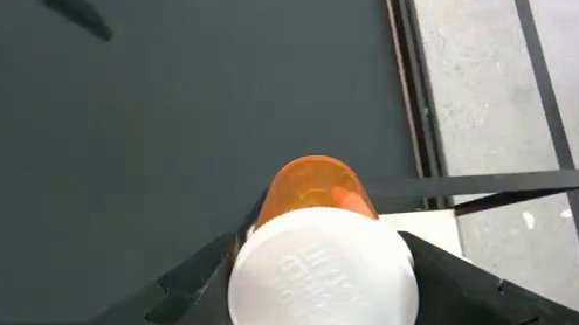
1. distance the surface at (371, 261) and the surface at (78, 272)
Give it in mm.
roughly 323 mm
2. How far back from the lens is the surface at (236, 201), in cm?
roughly 36.8 cm
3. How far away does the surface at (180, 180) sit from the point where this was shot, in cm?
roughly 36.2 cm
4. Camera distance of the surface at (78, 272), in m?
roughly 0.321 m
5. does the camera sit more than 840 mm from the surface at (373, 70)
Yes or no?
no
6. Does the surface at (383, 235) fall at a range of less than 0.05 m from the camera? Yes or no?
no
